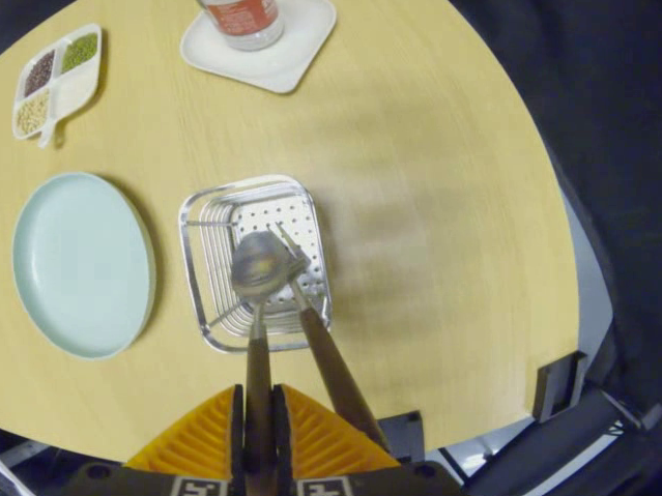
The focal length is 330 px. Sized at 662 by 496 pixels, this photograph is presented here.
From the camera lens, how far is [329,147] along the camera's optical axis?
264 millimetres

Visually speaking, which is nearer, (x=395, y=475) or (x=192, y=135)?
(x=395, y=475)

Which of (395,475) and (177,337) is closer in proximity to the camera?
(395,475)

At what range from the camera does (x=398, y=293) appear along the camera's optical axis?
0.264 m

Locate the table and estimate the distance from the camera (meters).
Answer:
(425,175), 0.262 meters

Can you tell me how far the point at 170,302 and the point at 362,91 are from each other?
27.6 cm

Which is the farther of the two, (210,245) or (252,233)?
(210,245)

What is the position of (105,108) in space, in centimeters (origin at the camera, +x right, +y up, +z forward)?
(-23.6, 17.7, 26.8)

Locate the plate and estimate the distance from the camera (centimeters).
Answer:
[82,263], 26.9 centimeters

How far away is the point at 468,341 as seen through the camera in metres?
0.262

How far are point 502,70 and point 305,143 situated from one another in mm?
228

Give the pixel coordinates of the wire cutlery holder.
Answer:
(208, 223)

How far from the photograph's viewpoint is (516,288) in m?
0.260

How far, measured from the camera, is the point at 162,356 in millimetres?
273

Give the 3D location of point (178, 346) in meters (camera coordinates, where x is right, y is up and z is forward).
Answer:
(-0.136, -0.106, 0.272)

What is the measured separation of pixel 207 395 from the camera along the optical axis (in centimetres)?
27.2

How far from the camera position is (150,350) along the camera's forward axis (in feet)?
0.895

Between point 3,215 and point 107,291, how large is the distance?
9.12 inches

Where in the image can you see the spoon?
[260, 263]

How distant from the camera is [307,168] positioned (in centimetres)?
26.5

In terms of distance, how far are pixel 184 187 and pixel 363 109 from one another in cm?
17.5
